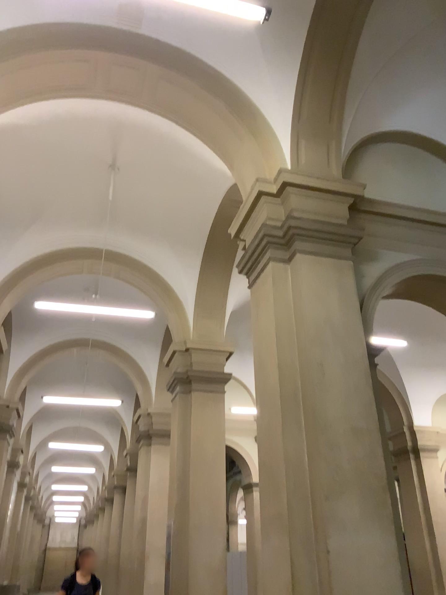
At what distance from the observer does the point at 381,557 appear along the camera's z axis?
328 cm

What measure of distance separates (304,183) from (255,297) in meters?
1.16

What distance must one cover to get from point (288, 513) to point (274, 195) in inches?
107

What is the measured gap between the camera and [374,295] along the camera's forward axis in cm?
459

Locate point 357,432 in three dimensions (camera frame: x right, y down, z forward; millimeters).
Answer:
(988, 1006, 3668)

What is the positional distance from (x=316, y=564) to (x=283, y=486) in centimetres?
54

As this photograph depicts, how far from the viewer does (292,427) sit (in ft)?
12.3

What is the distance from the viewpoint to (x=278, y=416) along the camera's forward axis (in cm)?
385

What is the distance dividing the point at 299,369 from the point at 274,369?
0.24 metres

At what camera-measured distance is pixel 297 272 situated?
4.22 meters

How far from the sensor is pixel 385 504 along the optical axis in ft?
11.5

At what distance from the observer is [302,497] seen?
3547 mm

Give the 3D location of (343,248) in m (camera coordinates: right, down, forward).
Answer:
(1.08, -0.43, 4.48)

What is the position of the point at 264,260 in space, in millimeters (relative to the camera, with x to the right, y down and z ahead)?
(373, -324, 4527)

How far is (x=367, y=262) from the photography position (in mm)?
4719

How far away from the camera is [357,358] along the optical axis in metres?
4.02
